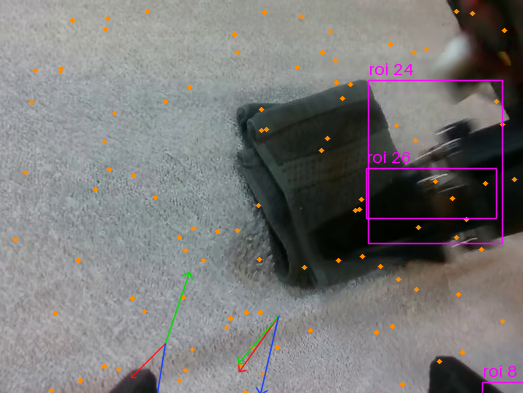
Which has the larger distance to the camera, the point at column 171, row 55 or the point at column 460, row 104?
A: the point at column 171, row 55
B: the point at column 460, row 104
B
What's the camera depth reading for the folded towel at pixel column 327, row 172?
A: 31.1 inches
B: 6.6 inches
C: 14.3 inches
C
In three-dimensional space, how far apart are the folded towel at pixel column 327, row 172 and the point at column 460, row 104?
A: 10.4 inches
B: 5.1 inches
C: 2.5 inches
A
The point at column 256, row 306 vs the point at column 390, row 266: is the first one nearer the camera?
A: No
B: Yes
B
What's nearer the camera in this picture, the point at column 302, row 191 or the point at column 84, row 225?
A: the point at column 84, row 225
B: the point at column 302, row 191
A
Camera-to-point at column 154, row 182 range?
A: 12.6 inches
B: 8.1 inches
A
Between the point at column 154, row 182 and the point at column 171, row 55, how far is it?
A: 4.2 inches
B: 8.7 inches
A
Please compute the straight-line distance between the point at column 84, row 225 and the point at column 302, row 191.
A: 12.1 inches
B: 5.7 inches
B
